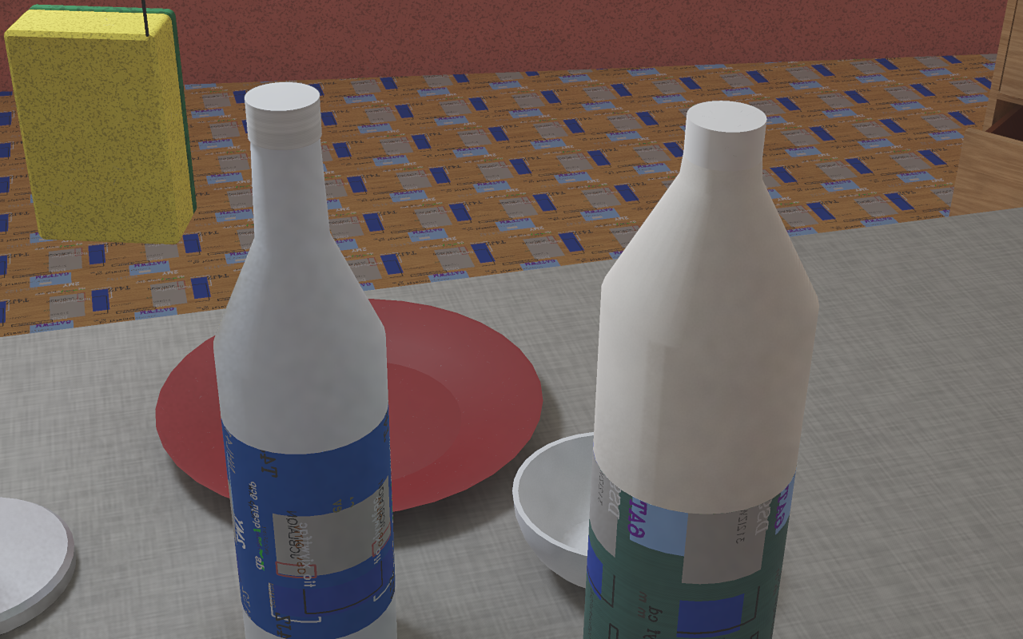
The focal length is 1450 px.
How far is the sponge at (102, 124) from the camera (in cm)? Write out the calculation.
Actual size ≈ 7.2 cm
Opposite edges: (21, 133), (186, 115)
Size in the image = √((186 - 21)² + (133 - 115)²) = 166 px
Distance = focal length × actual size / size in the image = 1450 × 7.2 / 166 = 62.9 cm
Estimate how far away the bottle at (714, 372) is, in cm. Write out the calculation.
Actual size ≈ 8.5 cm
Opposite edges: (597, 366), (808, 377)
Size in the image = √((808 - 597)² + (377 - 366)²) = 211 px
Distance = focal length × actual size / size in the image = 1450 × 8.5 / 211 = 58.4 cm
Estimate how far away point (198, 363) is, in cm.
93.0
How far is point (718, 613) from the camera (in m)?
0.619
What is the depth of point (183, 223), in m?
0.670
